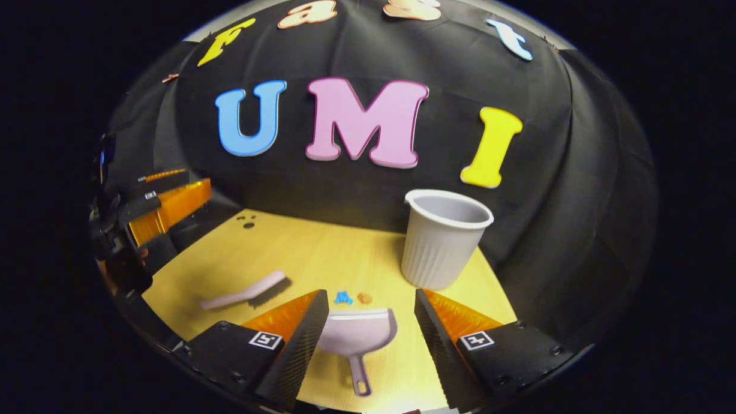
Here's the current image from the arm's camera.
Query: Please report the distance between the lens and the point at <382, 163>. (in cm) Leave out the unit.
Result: 56.5
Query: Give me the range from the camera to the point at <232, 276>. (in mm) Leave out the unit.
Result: 426
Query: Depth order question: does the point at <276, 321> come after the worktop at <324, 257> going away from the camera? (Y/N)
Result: N
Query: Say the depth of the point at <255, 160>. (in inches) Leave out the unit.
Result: 24.0
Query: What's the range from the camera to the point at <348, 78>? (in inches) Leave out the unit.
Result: 17.1
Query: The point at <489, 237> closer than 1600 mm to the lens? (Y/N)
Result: Y
